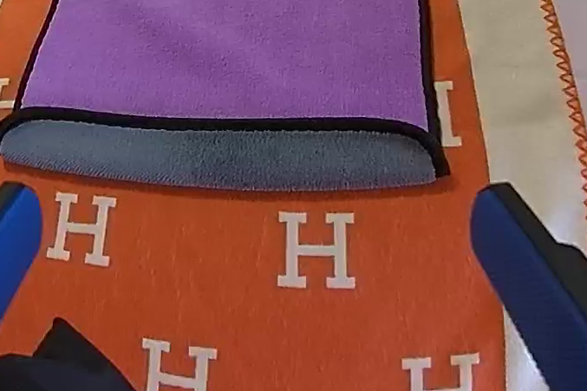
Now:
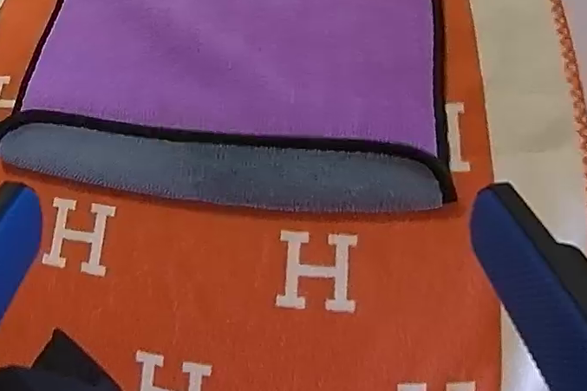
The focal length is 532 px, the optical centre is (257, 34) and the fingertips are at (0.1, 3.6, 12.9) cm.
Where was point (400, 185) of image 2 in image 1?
[393, 161]
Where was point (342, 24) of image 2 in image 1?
[331, 11]
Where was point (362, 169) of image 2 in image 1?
[355, 147]
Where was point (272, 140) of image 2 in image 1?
[266, 123]
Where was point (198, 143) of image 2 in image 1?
[194, 131]
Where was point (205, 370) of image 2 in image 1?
[211, 354]
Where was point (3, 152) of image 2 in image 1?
[4, 150]
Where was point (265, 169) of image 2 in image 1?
[261, 153]
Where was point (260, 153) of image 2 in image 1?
[255, 137]
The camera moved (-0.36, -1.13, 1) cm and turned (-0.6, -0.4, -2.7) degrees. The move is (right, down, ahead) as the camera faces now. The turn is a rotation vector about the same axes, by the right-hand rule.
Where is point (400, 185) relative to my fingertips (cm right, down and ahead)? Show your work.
In image 1: (393, 161)
Lens distortion: too large to triangulate
Depth ≈ 28.4 cm
Right of the camera ≈ 8.1 cm
Down from the camera ≈ 8.5 cm
From the fingertips = (right, down, depth) - fingertips = (8.1, 8.5, 28.4) - (0.1, 3.6, 12.9) = (8.0, 4.9, 15.5) cm
Between the fingers? no
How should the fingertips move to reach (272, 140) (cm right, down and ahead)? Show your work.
In image 1: (266, 123)
Lens distortion: small
With the camera's turn undone = (266, 123) rotated by (0.6, 0.4, 2.7) degrees = (266, 118)
Shift in y = 118 - 140 = -22 px
Pixels from centre = 118 - 34 = 84 px
Depth = (focal length * move down - pixels from centre * move ahead) / shift = (532 * (-1.13) - 84 * 1) / (-22) = (-601.16 - 84) / (-22) = -685.16 / (-22) = 31.1 cm
Right of the camera = (x - centre x) * depth / focal length = (272 - 257) * 31.1 / 532 = 0.9 cm
Down from the camera = (y - centre y) * depth / focal length = (140 - 34) * 31.1 / 532 = 6.2 cm
From the fingertips = (right, down, depth) - fingertips = (0.9, 6.2, 31.1) - (0.1, 3.6, 12.9) = (0.8, 2.6, 18.2) cm
Between the fingers? no
